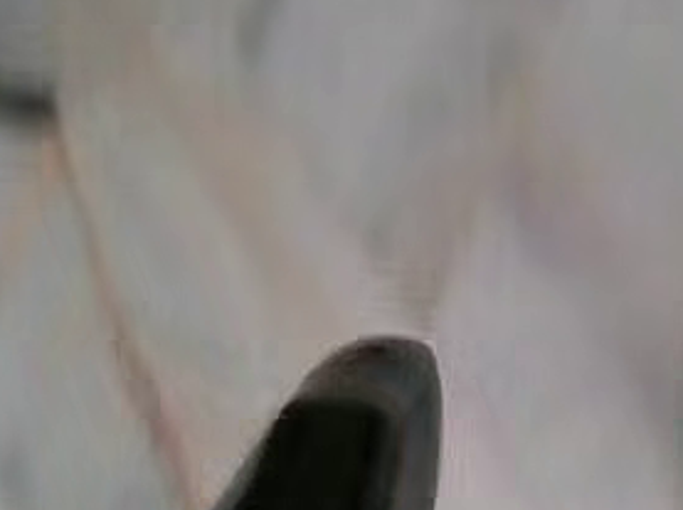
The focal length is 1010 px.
how far away is the surface at (400, 183) from the camera in this shot
Answer in mm. No need to be exact. Number only.
=> 664
How far is the surface at (615, 457) from me, looking through this camera (mm)? No need to be exact. Number only.
=> 599
whether the surface at (681, 119) is farther from the viewer than the surface at (23, 232)
(Y/N)
=> N
